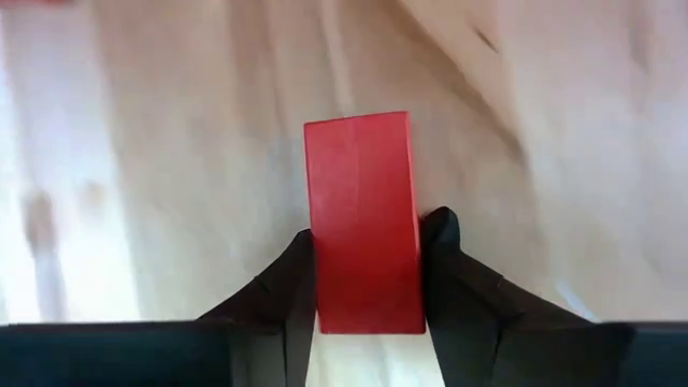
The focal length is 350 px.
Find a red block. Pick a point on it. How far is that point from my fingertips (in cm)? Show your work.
Where the fingertips would meet: at (376, 253), depth ≈ 10.9 cm
Red block: at (363, 215), depth ≈ 9.0 cm
Forward = object depth − fingertip depth = 9.0 − 10.9 = -1.9 cm
Right of the fingertips ≈ -0.5 cm
Down from the fingertips ≈ -1.3 cm
Straight-line distance = √(forward² + right² + down²) = √((-1.9)² + (-0.5)² + (-1.3)²) = 2.4 cm
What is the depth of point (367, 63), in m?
0.102
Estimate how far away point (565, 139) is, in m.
0.092
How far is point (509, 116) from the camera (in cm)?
9.5
